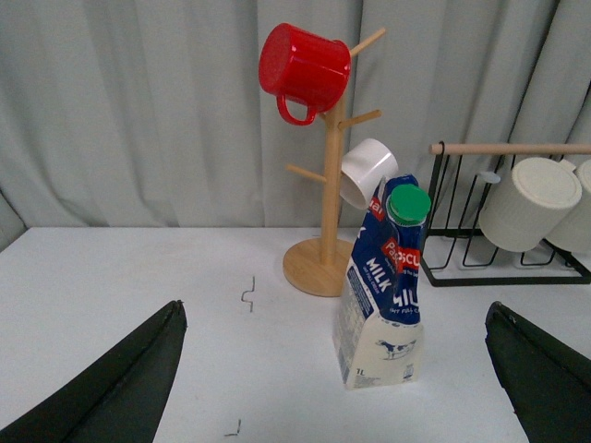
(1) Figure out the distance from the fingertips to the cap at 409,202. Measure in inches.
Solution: 7.5
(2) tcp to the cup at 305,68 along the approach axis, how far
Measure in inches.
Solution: 11.6
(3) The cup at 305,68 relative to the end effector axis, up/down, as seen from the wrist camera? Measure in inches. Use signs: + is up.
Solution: +1.0
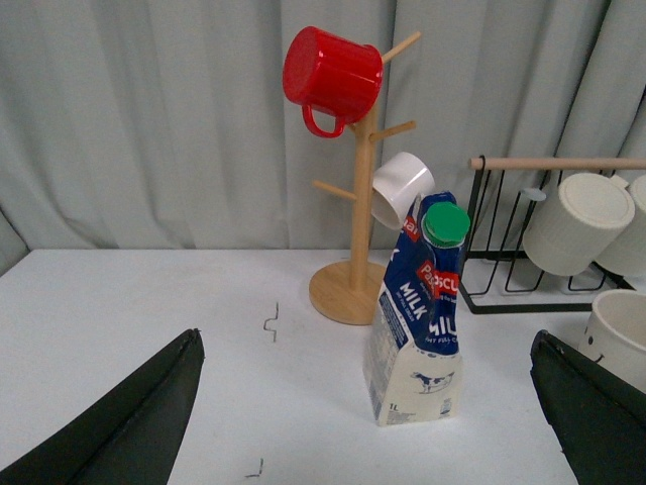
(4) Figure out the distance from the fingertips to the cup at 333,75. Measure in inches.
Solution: 11.7
